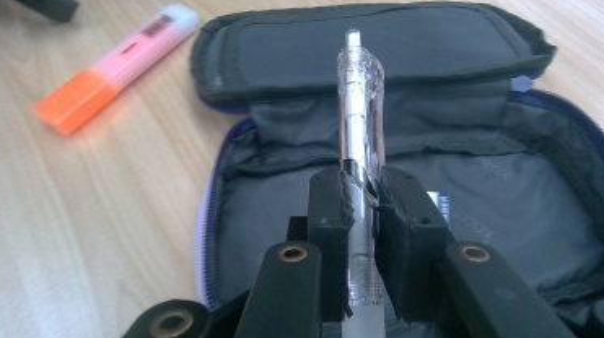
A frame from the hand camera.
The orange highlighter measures 2.4 centimetres across.
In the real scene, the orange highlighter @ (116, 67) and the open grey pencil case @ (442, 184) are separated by 21.3 centimetres, point to point.
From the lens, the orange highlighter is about 22.1 centimetres away.
